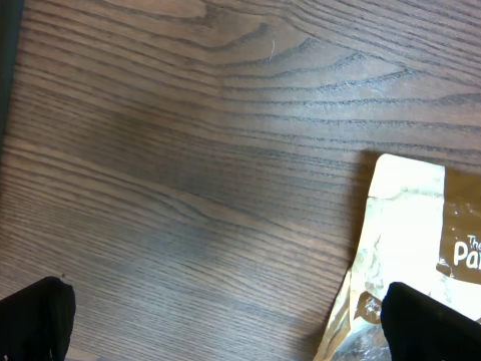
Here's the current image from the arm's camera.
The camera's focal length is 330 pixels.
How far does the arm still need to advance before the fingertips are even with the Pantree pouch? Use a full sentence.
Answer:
To be level with the Pantree pouch, the gripper must still advance 87 mm.
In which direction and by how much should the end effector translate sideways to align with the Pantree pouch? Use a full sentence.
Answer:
The left/right displacement of the Pantree pouch relative to the tool tip is 135 mm right.
